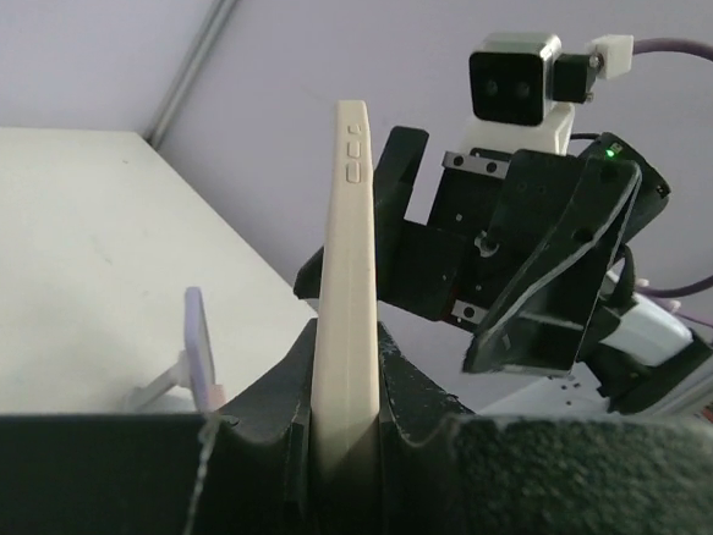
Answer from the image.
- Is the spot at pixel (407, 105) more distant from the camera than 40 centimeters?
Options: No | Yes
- Yes
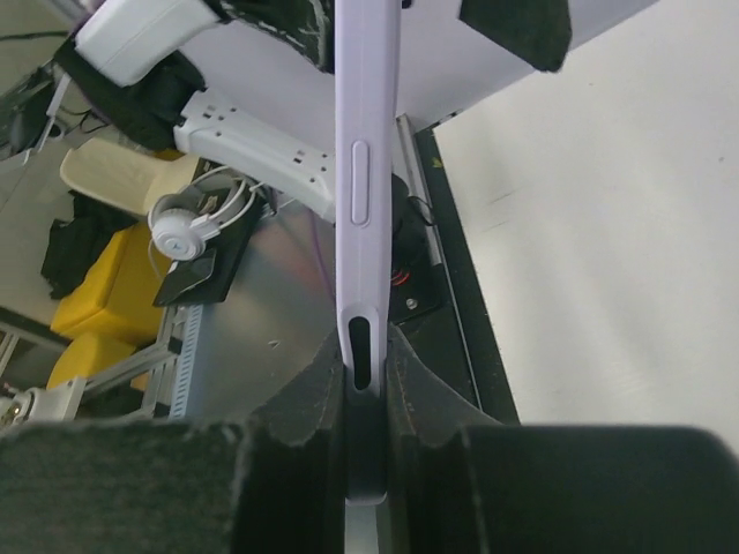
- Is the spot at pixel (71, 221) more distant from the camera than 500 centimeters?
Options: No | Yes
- No
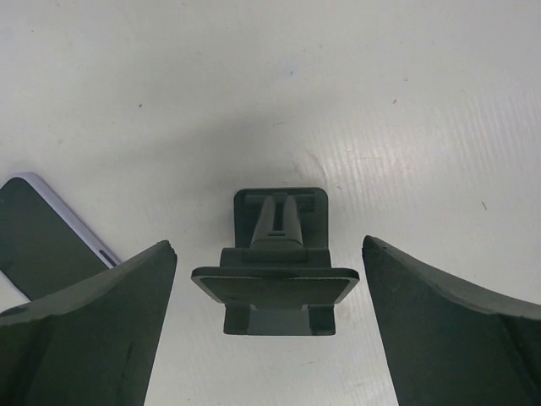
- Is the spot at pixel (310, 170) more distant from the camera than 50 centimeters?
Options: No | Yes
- No
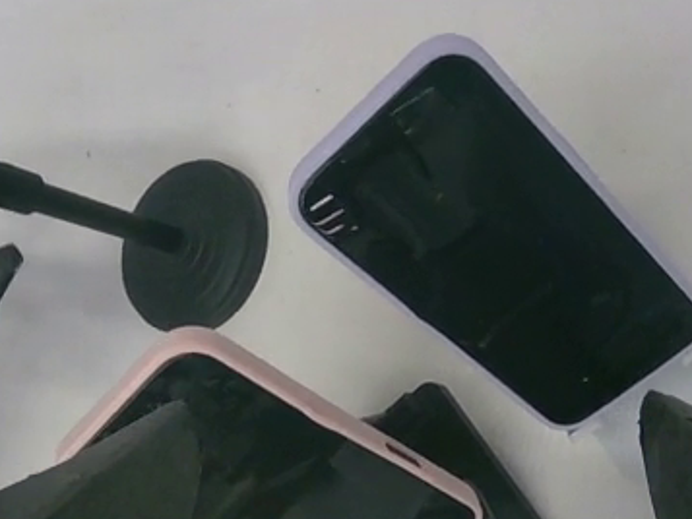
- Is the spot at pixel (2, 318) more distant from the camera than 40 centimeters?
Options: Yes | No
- Yes
